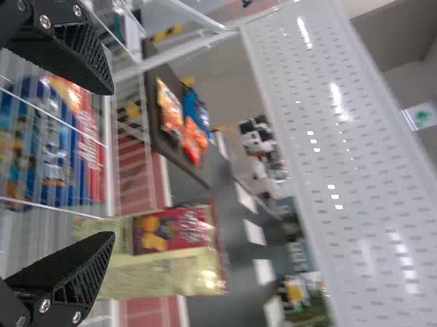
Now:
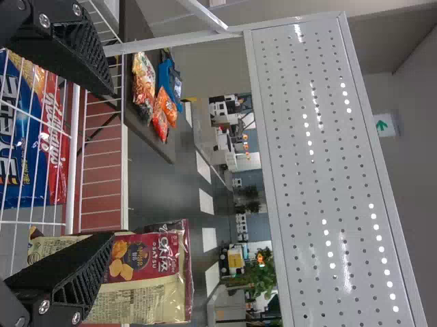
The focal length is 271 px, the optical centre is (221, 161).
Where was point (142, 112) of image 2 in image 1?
[172, 139]
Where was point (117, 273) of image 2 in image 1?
[150, 245]
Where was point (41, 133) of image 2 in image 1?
[80, 143]
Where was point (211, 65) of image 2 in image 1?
[233, 92]
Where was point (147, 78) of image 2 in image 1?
[173, 108]
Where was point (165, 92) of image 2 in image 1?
[192, 121]
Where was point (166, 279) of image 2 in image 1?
[197, 250]
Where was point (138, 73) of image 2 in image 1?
[163, 104]
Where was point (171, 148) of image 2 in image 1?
[207, 173]
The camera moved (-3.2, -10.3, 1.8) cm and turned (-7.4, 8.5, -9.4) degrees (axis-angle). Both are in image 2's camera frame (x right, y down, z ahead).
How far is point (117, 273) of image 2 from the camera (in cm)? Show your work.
Same point in image 1: (150, 245)
Lens distortion: small
Without the rotation = (150, 245) rotated by (7.4, -8.5, 9.4) degrees = (97, 195)
Disparity in y = 195 - 273 = -78 px
Pixels from centre = 195 - 161 = 34 px
Depth = (focal length * move down - pixels from centre * move ahead) / disparity = (271 * (-10.3) - 34 * 1.8) / (-78) = (-2791.3 - 61.2) / (-78) = -2852.5 / (-78) = 36.6 cm
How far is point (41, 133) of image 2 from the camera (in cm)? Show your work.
Same point in image 1: (80, 143)
Lens distortion: small
Without the rotation = (80, 143) rotated by (7.4, -8.5, 9.4) degrees = (29, 75)
Disparity in y = 75 - 133 = -58 px
Pixels from centre = 75 - 161 = -86 px
Depth = (focal length * move down - pixels from centre * move ahead) / disparity = (271 * (-10.3) - (-86) * 1.8) / (-58) = (-2791.3 - (-154.8)) / (-58) = -2636.5 / (-58) = 45.5 cm
